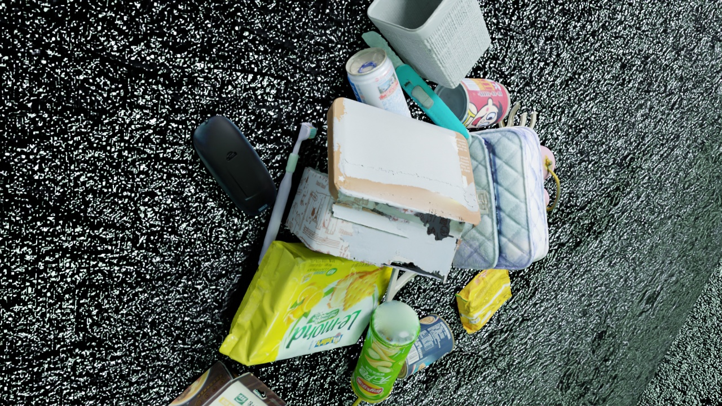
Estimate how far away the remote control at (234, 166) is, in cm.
56.0
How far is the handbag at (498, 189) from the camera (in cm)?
70.9
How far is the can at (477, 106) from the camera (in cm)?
70.8
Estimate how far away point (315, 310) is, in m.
0.649
